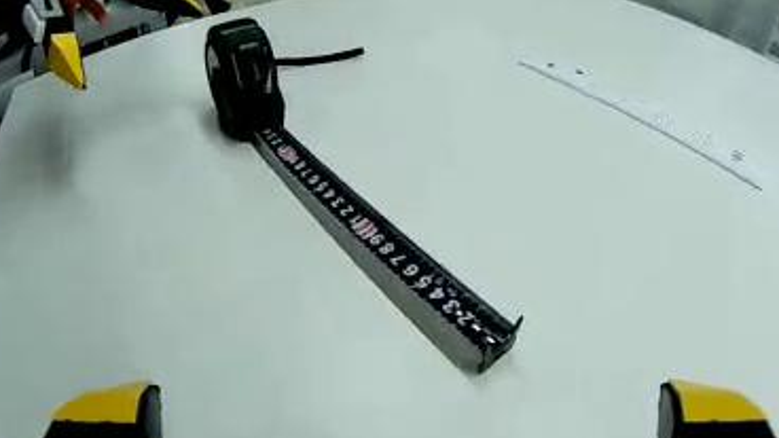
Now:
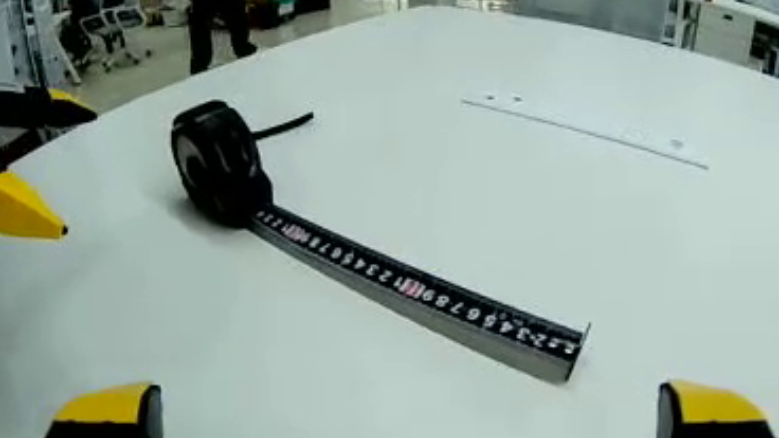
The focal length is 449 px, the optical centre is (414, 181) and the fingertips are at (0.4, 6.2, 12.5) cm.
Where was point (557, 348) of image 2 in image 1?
[479, 333]
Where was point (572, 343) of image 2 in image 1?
[499, 333]
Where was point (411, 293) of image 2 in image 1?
[362, 233]
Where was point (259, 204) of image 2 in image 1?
[267, 121]
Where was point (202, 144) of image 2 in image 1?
[222, 56]
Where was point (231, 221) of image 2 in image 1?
[237, 132]
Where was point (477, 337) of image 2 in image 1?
[404, 296]
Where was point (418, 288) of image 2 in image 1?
[370, 230]
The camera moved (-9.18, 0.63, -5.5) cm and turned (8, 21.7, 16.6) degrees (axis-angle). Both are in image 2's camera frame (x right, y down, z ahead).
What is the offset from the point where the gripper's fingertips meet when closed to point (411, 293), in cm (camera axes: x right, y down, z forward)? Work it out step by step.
Same point in image 1: (362, 233)
Lens distortion: small
Without the rotation = (362, 233) rotated by (-8, -21.7, -16.6) degrees = (201, 350)
Shift in x = 201 − 411 = -210 px
Pixels from centre = 201 − 414 = -213 px
Depth = (focal length × move right − pixels from centre × move ahead) ÷ shift = (449 × (-9.18) − (-213) × (-5.5)) ÷ (-210) = (-4121.82 − 1171.5) ÷ (-210) = -5293.32 ÷ (-210) = 25.2 cm
Right of the camera = (x − centre x) × depth ÷ focal length = (411 − 414) × 25.2 ÷ 449 = -0.2 cm
Down from the camera = (y − centre y) × depth ÷ focal length = (293 − 181) × 25.2 ÷ 449 = 6.3 cm
Offset = (right, down, depth) − fingertips = (-0.2, 6.3, 25.2) − (0.4, 6.2, 12.5) = (-0.6, 0.1, 12.7) cm
If I closed now, would that point be between the fingertips? no
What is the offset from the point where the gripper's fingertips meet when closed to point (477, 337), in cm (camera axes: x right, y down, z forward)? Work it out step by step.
Same point in image 1: (404, 296)
Lens distortion: small
Without the rotation = (404, 296) rotated by (-8, -21.7, -16.6) degrees = (270, 401)
Shift in x = 270 − 477 = -207 px
Pixels from centre = 270 − 414 = -144 px
Depth = (focal length × move right − pixels from centre × move ahead) ÷ shift = (449 × (-9.18) − (-144) × (-5.5)) ÷ (-207) = (-4121.82 − 792) ÷ (-207) = -4913.82 ÷ (-207) = 23.7 cm
Right of the camera ≈ 3.5 cm
Down from the camera ≈ 8.7 cm
Offset = (right, down, depth) − fingertips = (3.5, 8.7, 23.7) − (0.4, 6.2, 12.5) = (3.1, 2.5, 11.2) cm
If I closed now, would that point be between the fingertips? no
